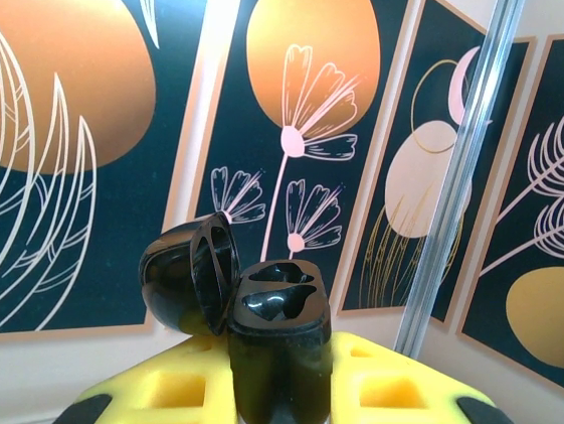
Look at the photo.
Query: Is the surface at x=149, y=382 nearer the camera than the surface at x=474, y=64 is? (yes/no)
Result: Yes
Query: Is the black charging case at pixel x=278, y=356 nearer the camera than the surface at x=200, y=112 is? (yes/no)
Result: Yes
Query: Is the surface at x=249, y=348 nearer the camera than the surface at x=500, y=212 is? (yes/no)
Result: Yes
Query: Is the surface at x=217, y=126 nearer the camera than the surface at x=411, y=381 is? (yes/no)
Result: No
